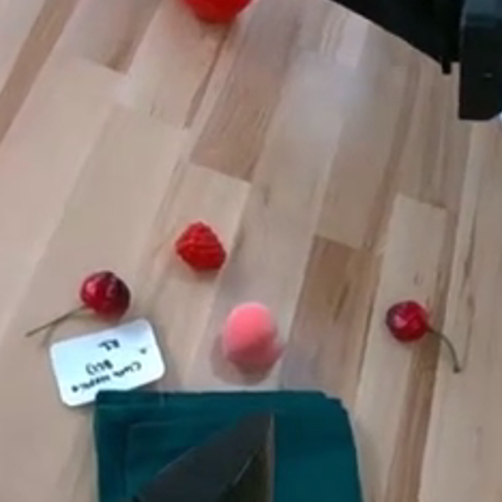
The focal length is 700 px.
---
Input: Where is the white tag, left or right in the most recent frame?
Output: left
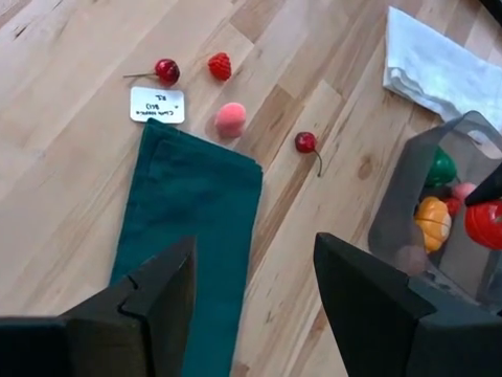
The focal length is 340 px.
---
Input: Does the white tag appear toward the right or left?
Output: left
